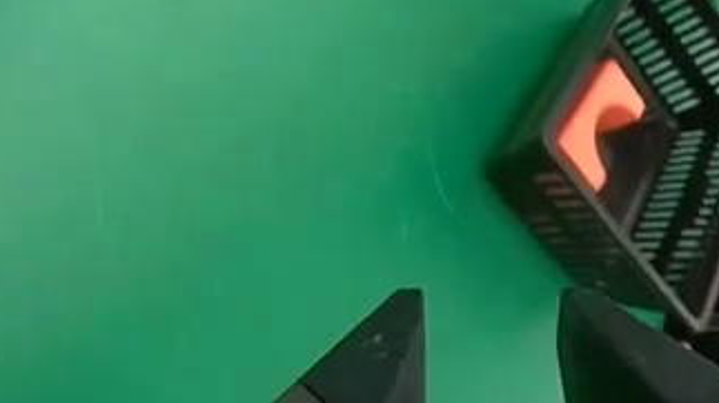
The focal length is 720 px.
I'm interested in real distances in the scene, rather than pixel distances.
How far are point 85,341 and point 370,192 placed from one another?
0.11 metres

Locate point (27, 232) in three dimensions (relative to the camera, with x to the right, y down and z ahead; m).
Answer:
(-0.092, 0.009, 0.208)

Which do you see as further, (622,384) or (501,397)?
(501,397)

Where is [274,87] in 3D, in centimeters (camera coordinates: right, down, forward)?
(-3.0, -4.0, 26.1)

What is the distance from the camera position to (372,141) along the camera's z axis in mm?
280

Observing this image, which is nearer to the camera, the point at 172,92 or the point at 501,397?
the point at 172,92

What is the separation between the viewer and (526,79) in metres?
0.34

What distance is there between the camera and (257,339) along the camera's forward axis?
240 mm

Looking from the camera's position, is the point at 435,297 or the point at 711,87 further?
the point at 711,87

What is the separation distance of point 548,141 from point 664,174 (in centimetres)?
13.0

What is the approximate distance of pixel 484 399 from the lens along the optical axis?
0.943ft

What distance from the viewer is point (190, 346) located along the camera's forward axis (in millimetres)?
227

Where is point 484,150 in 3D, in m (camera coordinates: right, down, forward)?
(0.055, -0.022, 0.312)

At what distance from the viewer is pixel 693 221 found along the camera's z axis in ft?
1.05

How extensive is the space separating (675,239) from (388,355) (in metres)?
0.28

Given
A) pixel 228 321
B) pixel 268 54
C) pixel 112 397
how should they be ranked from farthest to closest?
pixel 268 54 > pixel 228 321 > pixel 112 397

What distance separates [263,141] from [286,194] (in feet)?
0.07

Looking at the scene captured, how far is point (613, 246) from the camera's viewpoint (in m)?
0.28

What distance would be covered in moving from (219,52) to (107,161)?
0.180ft

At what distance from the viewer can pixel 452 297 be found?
288 millimetres

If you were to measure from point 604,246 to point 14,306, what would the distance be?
8.17 inches

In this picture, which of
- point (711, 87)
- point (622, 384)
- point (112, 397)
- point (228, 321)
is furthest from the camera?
point (711, 87)

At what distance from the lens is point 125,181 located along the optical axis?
226 millimetres
